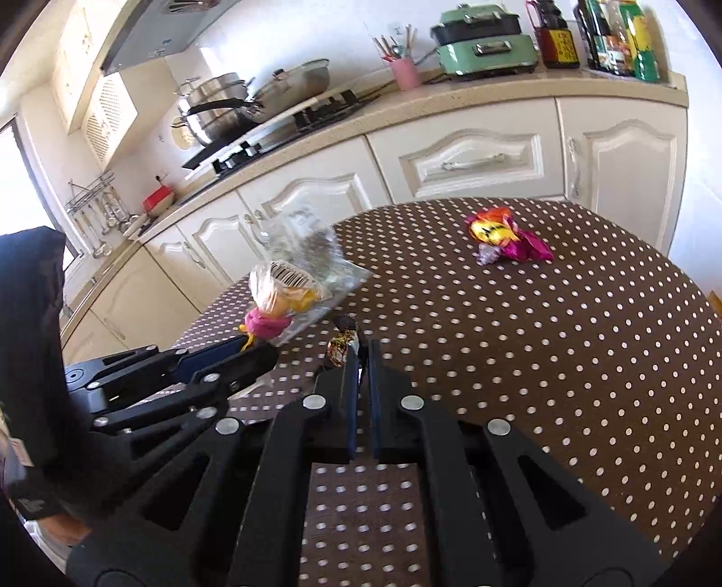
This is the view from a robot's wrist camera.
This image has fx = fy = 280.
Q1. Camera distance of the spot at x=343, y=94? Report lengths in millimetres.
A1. I'd say 714 millimetres.

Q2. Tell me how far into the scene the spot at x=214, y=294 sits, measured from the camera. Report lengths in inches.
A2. Maybe 45.6 inches.

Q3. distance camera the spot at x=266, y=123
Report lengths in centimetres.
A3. 67.0 centimetres.

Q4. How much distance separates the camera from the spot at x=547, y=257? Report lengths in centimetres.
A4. It's 15.9 centimetres away.

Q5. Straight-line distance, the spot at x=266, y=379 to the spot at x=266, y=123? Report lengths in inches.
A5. It comes to 28.8 inches.

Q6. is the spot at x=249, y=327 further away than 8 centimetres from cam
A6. yes

